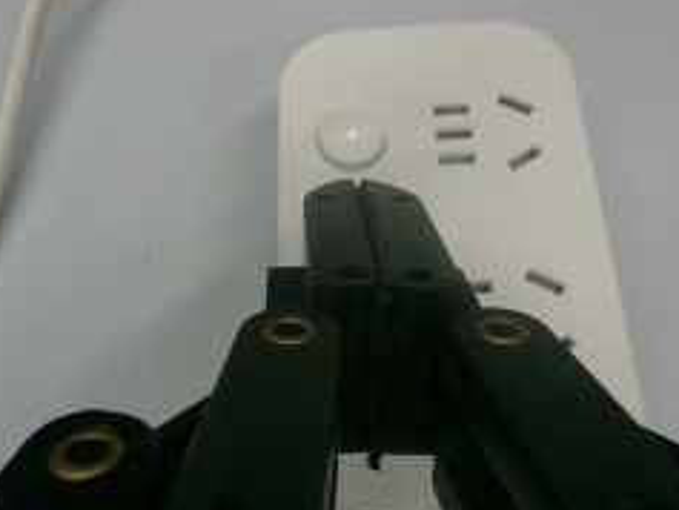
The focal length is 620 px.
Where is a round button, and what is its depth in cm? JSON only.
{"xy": [350, 138], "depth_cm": 14.0}
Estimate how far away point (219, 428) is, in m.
0.06
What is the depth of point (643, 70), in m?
0.18
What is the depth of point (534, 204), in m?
0.13
